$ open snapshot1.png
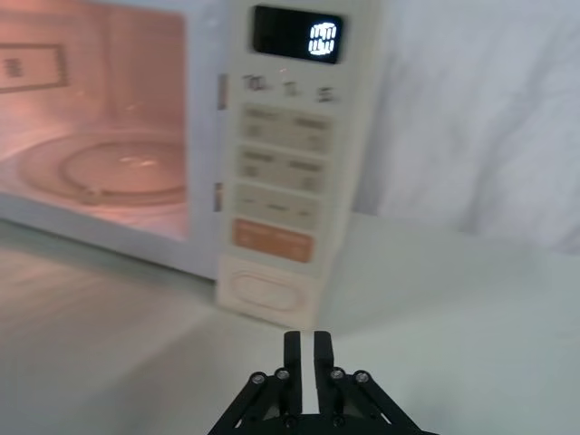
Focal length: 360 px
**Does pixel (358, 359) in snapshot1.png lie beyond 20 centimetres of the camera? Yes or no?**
yes

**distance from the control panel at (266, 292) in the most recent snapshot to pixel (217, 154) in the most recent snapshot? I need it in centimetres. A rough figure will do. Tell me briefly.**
Estimated: 11 centimetres.

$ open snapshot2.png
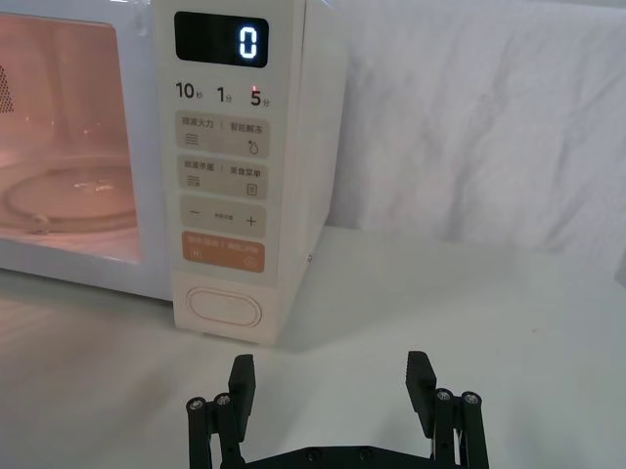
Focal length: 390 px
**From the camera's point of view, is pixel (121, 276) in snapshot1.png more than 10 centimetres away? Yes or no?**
yes

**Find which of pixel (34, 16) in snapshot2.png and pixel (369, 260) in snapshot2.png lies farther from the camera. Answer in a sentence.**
Pixel (369, 260) in snapshot2.png is farther.

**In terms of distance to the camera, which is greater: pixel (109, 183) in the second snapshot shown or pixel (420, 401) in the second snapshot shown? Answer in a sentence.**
Pixel (109, 183) in the second snapshot shown is the farther one.

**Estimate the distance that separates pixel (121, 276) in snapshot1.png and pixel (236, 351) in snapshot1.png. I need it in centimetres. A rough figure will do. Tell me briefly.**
roughly 14 centimetres

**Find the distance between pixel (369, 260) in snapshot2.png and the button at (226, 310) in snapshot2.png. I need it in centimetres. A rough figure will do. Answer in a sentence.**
That's roughly 22 centimetres.

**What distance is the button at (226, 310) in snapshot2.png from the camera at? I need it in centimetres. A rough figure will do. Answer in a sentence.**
That's 28 centimetres.

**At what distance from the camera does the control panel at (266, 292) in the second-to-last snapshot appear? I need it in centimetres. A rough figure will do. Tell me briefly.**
Depth: 27 centimetres.

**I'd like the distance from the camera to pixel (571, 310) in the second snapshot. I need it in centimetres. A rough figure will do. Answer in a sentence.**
It's roughly 40 centimetres from the lens.

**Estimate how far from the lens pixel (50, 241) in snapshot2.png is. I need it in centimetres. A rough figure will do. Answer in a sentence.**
Its depth is about 33 centimetres.

